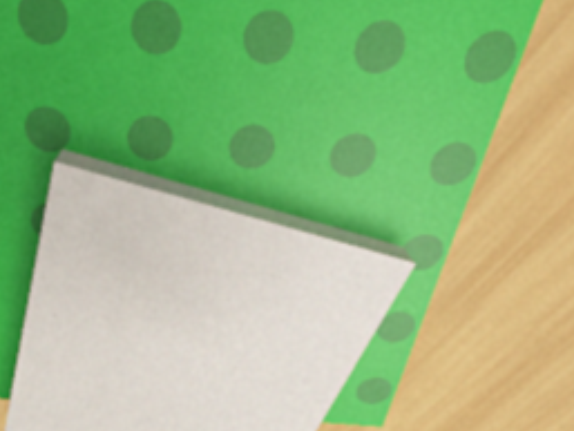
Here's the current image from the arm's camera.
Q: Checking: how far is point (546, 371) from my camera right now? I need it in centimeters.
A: It's roughly 20 cm from the lens.
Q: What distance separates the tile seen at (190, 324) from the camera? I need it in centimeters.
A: Somewhere near 16 cm.
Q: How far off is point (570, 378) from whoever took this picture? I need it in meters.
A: I'd say 0.20 m.
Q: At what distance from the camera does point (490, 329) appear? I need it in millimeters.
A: Close to 188 mm.
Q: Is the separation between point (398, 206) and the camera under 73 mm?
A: No.
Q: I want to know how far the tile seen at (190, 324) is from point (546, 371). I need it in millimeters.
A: The distance is about 120 mm.
